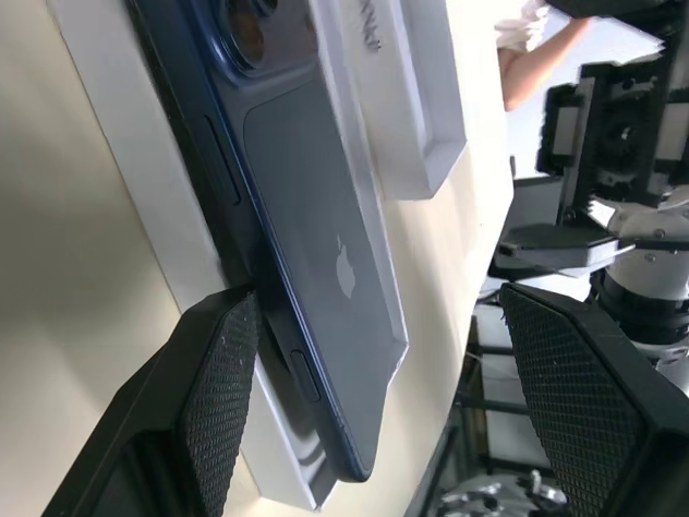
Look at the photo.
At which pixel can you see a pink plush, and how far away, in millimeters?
I don't see the pink plush anywhere in the frame.
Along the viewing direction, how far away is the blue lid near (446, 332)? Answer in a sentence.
I don't see a blue lid.
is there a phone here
Yep.
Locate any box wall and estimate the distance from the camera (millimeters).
(136, 193), 102 millimeters
